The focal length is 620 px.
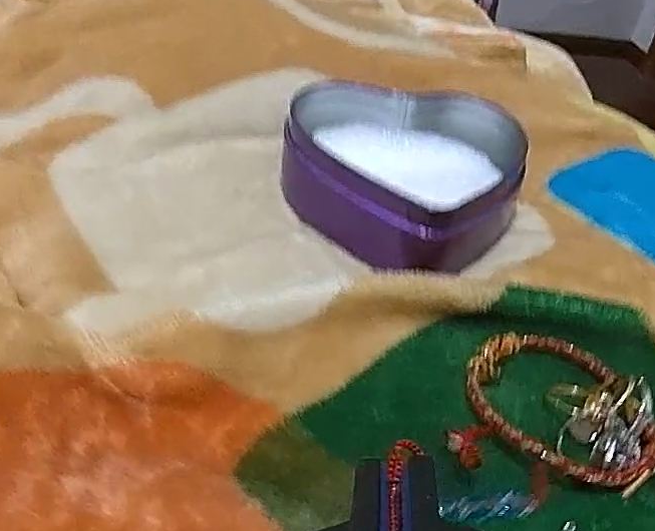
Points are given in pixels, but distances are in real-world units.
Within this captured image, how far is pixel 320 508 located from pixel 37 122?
8.61 inches

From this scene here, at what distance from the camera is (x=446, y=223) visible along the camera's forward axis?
0.204 m

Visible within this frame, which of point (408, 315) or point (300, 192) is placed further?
point (300, 192)

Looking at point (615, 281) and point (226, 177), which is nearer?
point (615, 281)

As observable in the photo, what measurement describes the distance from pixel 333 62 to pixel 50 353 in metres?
0.225

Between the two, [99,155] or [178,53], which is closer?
[99,155]

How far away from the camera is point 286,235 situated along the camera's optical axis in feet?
0.761

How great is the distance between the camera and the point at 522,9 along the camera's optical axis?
1746 millimetres

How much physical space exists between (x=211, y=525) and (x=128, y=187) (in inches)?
6.16

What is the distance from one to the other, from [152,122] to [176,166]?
0.033m

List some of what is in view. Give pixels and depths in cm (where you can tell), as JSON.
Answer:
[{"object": "thin red braided cord", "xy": [394, 494]}, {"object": "woven orange-and-gold bracelet", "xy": [558, 414]}, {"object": "fuzzy patchwork blanket", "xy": [16, 439], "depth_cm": 13.2}, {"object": "heart-shaped tin", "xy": [404, 178]}]

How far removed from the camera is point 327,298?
195 mm

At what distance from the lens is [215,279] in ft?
0.681

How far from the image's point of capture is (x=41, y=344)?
0.511 feet

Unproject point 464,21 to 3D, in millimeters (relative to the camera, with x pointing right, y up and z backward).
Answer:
(144, 272, -632)

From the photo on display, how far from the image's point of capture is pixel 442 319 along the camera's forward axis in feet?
0.656

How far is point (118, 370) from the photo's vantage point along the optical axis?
164 millimetres

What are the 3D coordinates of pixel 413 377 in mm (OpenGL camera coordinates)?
(26, -33, -182)
